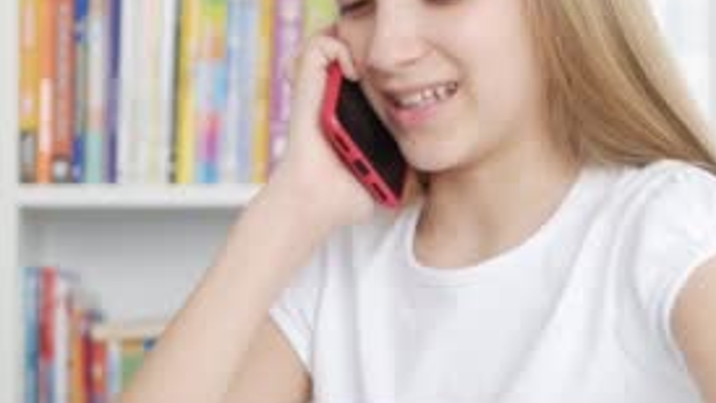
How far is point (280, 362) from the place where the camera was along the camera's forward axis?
1.54 meters

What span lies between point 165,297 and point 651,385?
1309 millimetres

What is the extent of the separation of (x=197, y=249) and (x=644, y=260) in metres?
1.35

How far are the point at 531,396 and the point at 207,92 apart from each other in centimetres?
109

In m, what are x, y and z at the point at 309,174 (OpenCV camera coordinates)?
(-0.04, -0.02, 1.42)

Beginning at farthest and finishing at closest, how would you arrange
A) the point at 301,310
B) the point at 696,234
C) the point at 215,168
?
1. the point at 215,168
2. the point at 301,310
3. the point at 696,234

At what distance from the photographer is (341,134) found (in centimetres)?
143

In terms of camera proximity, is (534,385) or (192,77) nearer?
(534,385)

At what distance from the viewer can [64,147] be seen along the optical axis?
233 cm

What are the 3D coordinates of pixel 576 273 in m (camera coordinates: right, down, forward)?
(0.17, 0.05, 1.37)

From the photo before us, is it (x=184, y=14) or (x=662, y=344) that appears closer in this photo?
(x=662, y=344)

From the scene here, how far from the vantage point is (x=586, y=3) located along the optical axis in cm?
135

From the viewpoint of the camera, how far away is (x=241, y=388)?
1.52m

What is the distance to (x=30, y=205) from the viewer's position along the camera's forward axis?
2.31 meters

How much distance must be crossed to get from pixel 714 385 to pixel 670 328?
0.38ft

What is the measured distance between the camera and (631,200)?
1.37 meters

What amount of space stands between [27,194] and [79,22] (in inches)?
9.2

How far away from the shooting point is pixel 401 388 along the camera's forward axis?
1.46 metres

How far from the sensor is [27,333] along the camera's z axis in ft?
7.73

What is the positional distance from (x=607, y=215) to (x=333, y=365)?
0.27 meters

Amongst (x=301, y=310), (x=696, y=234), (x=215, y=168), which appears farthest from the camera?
(x=215, y=168)

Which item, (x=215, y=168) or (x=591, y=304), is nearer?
(x=591, y=304)

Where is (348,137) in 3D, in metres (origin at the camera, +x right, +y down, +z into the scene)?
(-0.01, -0.05, 1.43)
